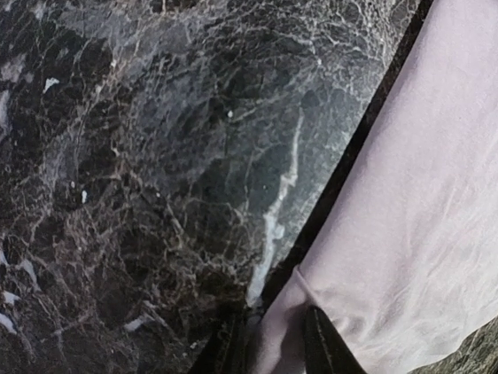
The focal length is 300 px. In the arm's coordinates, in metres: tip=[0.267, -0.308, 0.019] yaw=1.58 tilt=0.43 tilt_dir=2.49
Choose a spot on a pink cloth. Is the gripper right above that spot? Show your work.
Pink cloth: at (439, 231)
Where the gripper would land: (273, 320)
Error right in the image ≈ 0.068 m
Error up in the image ≈ 0.023 m
Image right, in the arm's axes = (cos(yaw), sin(yaw)) = (cos(1.58), sin(1.58)) = (-0.009, 1.000)
Image up, in the arm's axes = (-sin(yaw), cos(yaw)) = (-1.000, -0.009)
Move = error right * image right + error up * image up = 0.068 * (-0.009, 1.000) + 0.023 * (-1.000, -0.009) = (-0.024, 0.068) m
Goal = tip + move = (0.267, -0.308) + (-0.024, 0.068) = (0.243, -0.240) m
Length of the move = sqrt((-0.024)^2 + 0.068^2) = 0.072 m
Lined up (within 0.02 m)? 0.072 >= 0.02, so no
